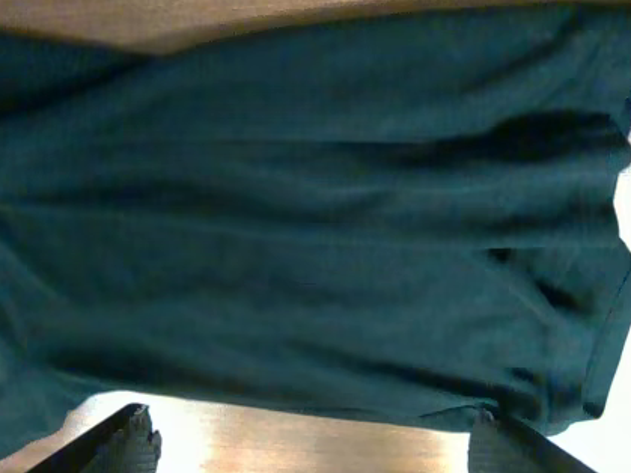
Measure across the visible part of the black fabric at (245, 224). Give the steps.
Real size ≈ 26.4 cm
Edges: (245, 36), (245, 404)
Apparent size = 404 - 36 = 368 px
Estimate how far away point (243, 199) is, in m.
0.318
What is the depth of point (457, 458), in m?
0.382
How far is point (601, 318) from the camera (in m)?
0.307
